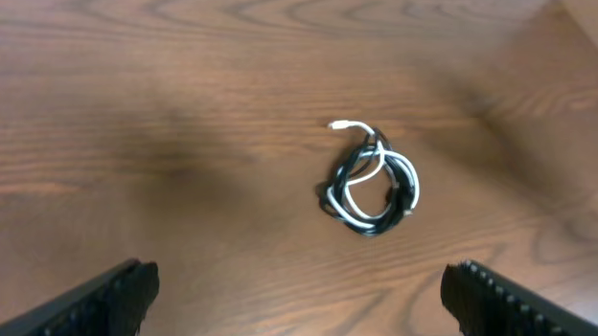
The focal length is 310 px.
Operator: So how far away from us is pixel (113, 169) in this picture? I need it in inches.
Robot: 12.5 in
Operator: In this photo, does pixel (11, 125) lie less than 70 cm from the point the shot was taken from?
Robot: yes
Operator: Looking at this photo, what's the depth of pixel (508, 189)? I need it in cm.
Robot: 46.1 cm
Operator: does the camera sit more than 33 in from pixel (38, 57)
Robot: no
